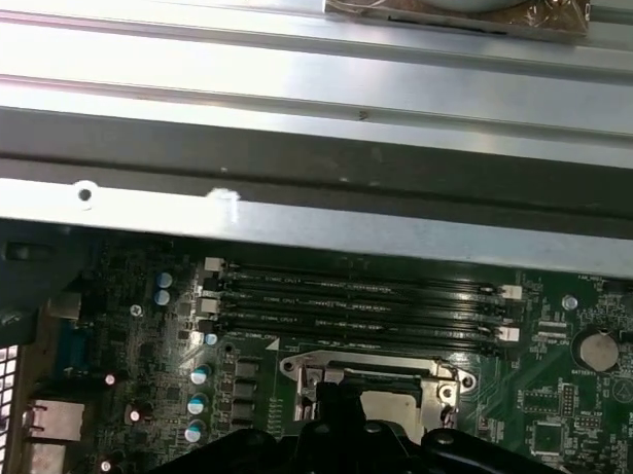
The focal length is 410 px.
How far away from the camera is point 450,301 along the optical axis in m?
0.21

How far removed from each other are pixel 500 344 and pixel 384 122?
0.14 metres

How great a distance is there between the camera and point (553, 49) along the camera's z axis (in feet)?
0.83

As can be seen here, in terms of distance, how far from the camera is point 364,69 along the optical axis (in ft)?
0.82

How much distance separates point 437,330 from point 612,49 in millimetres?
208

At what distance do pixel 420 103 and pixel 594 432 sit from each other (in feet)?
0.68

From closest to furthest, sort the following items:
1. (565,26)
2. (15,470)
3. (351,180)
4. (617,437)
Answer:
(351,180)
(15,470)
(617,437)
(565,26)

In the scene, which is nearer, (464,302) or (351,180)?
(351,180)

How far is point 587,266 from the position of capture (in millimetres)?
69

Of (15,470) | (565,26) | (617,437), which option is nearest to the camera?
(15,470)

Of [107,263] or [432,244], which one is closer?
[432,244]

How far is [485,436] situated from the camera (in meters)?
0.21

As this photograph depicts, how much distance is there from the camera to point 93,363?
20.9 cm

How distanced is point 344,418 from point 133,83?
0.23 meters

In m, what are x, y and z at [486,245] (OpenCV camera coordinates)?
(0.028, 0.001, 0.068)

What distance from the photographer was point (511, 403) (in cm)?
21.3

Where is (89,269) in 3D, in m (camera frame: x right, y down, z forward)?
(-0.117, 0.017, 0.208)

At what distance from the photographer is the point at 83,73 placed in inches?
9.57

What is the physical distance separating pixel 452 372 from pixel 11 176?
205 mm

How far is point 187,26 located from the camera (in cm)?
24.7

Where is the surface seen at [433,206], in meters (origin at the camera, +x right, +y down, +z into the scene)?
(0.020, -0.005, 0.069)

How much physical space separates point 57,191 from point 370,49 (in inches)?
8.88

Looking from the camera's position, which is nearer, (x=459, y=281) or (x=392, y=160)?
(x=392, y=160)
